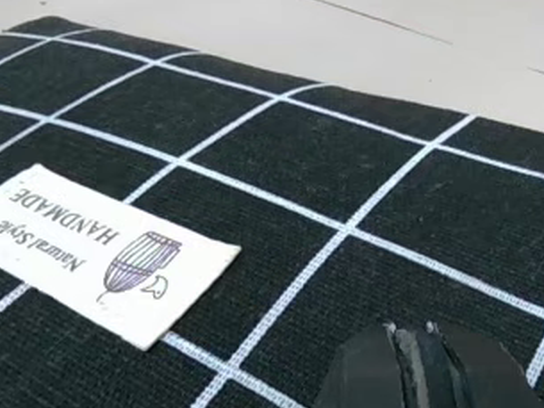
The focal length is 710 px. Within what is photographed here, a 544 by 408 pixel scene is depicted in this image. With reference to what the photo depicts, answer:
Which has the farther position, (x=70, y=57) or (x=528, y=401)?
(x=70, y=57)

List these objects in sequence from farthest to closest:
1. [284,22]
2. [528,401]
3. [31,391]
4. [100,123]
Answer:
[284,22]
[100,123]
[31,391]
[528,401]

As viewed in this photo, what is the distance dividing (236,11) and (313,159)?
0.508ft

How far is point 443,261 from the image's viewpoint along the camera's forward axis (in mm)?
128

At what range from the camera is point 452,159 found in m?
0.154

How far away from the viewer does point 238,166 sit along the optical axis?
165mm

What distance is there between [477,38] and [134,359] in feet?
0.641

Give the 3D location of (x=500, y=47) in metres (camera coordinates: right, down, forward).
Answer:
(0.083, -0.057, 0.257)

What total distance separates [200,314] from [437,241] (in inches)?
1.82

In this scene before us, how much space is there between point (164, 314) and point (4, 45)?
0.449 ft

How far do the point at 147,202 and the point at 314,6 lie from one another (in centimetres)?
17.1

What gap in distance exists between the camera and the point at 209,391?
0.111m

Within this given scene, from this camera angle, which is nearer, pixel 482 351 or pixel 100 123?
pixel 482 351

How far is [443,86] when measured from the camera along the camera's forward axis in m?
0.236

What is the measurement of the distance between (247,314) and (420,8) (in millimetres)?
203

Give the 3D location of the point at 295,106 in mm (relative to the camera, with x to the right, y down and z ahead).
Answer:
(6, -25, 185)

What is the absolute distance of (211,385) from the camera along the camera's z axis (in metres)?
0.112

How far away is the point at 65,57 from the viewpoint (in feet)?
0.714

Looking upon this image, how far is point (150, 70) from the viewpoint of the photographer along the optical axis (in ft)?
0.677

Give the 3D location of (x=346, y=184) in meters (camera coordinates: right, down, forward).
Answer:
(0.017, -0.004, 0.157)

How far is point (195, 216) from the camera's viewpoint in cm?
15.2

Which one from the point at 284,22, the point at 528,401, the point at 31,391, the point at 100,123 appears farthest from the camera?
the point at 284,22

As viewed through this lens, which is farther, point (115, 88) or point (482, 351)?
point (115, 88)
